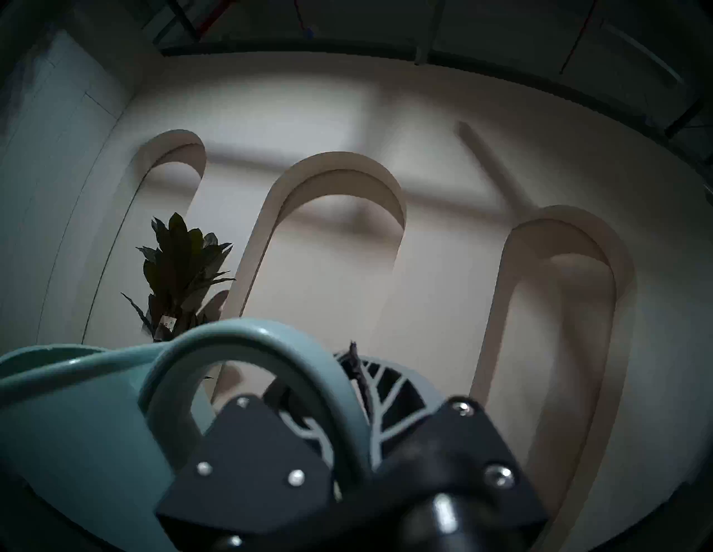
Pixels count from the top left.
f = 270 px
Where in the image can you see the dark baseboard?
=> dark baseboard not found
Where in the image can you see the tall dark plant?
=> (181, 270)
